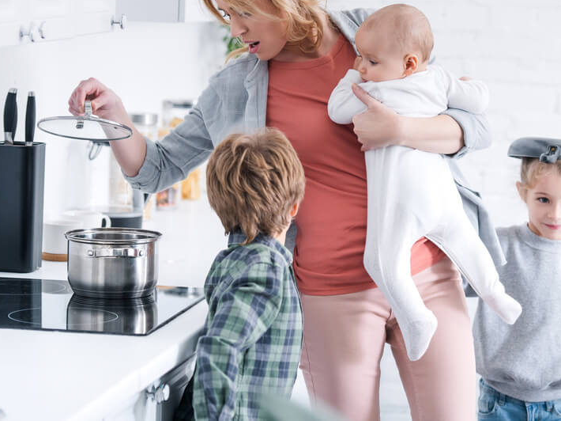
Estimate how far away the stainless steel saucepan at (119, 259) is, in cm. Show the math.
Edge pixels: (67, 263), (158, 263)
Real size ≈ 16.1 cm
Apparent size = 158 - 67 = 91 px
Focal length ≈ 1750 px
Depth = focal length × real size / apparent size = 1750 × 16.1 / 91 = 309.6 cm
